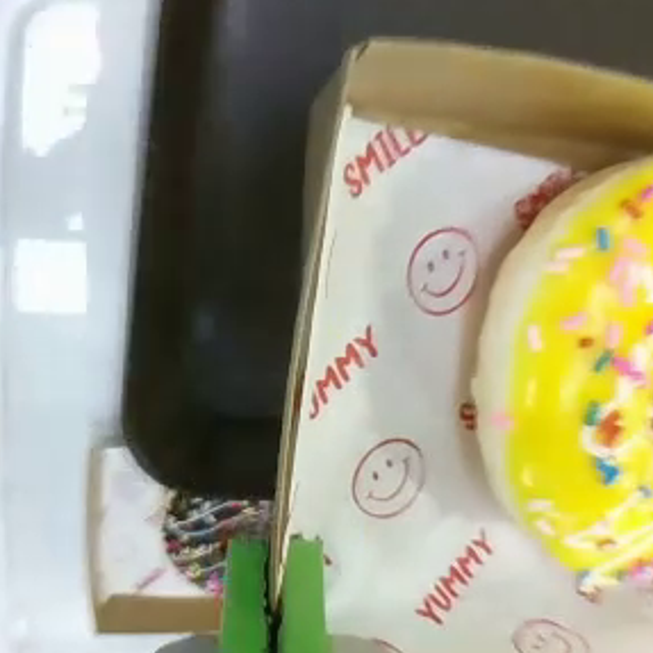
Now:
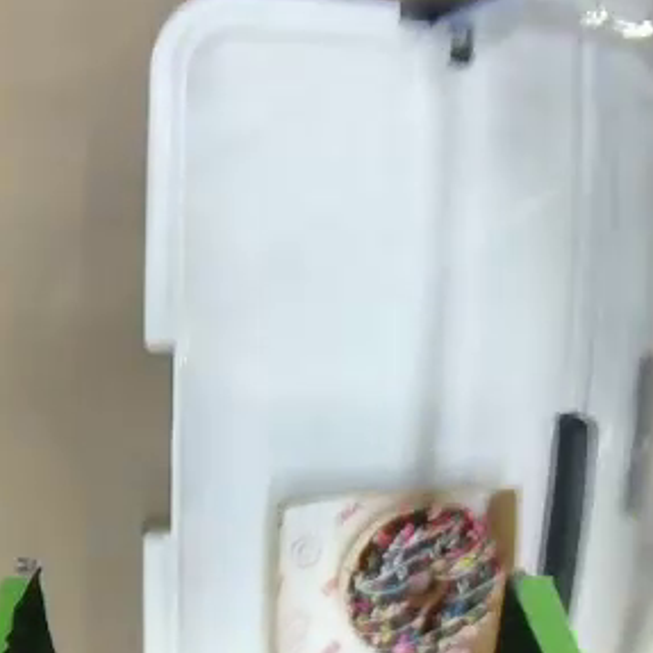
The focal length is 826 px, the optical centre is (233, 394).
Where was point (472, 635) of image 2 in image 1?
hidden
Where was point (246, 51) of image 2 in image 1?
[68, 13]
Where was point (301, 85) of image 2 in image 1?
[124, 46]
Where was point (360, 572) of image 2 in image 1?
[172, 513]
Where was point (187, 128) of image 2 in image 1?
[9, 91]
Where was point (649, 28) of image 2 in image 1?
out of view
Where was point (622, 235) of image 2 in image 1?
hidden
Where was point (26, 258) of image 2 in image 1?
out of view
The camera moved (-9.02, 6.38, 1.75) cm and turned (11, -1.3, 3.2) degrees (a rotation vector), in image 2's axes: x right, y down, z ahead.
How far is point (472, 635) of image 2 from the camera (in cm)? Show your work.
In image 1: hidden, so can't triangulate
Depth ≈ 45.2 cm
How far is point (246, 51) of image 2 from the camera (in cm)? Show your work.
In image 1: (68, 13)
Lens distortion: too large to triangulate
Depth ≈ 39.8 cm
